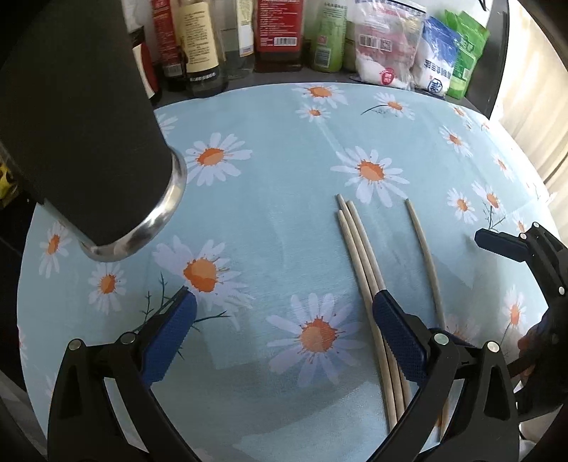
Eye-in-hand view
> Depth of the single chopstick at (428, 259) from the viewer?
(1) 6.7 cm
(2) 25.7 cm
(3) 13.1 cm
(3)
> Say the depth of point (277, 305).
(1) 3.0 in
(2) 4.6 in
(2)
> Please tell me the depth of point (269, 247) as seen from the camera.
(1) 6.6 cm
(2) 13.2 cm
(2)
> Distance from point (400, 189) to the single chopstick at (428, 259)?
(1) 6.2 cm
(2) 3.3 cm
(1)
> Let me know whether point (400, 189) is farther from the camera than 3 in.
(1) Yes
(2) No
(1)
